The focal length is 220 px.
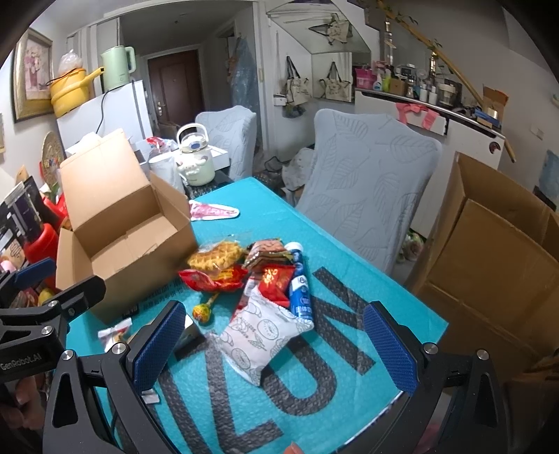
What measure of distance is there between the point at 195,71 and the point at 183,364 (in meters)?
4.154

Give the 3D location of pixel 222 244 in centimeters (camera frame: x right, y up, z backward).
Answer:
(-8.6, -1.1, -34.2)

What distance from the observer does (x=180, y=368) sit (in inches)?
8.85

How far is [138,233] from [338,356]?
48.2 cm

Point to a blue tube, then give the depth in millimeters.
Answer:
(300,293), 281 millimeters

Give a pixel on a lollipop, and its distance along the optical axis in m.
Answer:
(201, 310), 0.271 m

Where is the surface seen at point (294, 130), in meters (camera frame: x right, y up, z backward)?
(0.207, 1.134, -2.057)

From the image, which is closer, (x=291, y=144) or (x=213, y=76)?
(x=291, y=144)

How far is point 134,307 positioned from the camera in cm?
29.8

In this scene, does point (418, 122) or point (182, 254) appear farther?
point (418, 122)

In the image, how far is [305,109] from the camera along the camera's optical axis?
196.1 centimetres

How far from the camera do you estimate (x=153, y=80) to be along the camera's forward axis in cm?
245.1

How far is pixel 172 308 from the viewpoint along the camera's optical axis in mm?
92

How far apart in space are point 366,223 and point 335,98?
6.927ft

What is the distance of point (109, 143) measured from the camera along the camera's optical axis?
425 millimetres

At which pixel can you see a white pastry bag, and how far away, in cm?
[260, 331], 23.0 cm

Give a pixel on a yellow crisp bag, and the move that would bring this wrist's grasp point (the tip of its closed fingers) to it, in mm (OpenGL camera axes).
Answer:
(215,256), offset (-92, 9, -187)

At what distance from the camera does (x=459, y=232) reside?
363 mm

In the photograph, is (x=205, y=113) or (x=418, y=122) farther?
(x=418, y=122)

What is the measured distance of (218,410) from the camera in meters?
0.186

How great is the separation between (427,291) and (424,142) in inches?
16.38

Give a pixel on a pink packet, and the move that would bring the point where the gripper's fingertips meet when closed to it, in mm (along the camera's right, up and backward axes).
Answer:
[213,211], offset (-142, 99, -348)
